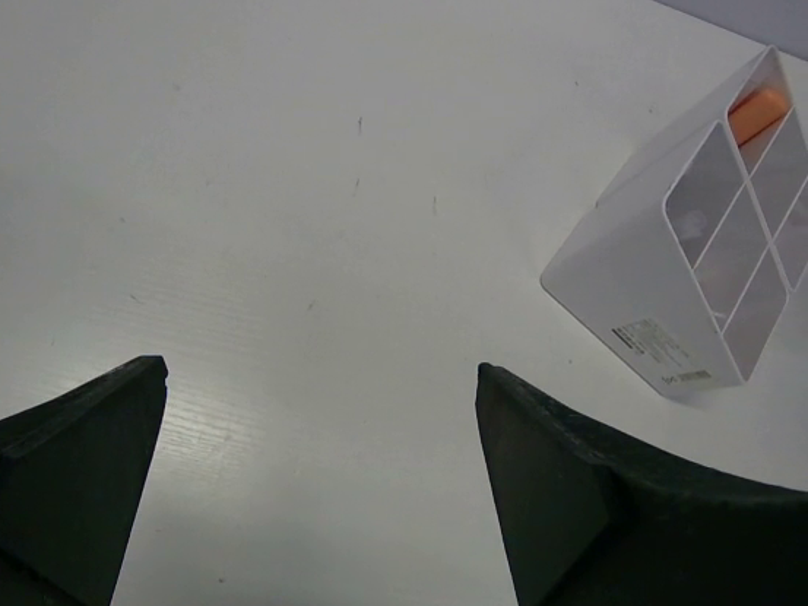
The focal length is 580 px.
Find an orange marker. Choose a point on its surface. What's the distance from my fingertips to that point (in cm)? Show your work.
Where the fingertips would meet: pixel (317, 373), depth ~ 14.9 cm
Orange marker: pixel (767, 105), depth ~ 41.4 cm
Ahead = object depth - fingertip depth = 41.4 - 14.9 = 26.5 cm
Right of the fingertips ~ 31.8 cm
Down from the fingertips ~ -16.5 cm
Total distance = sqrt(ahead**2 + right**2 + down**2) = sqrt(26.5**2 + 31.8**2 + (-16.5)**2) = 44.6 cm
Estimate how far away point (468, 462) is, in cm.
39.6
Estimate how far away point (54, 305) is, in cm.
35.8
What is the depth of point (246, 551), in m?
0.34
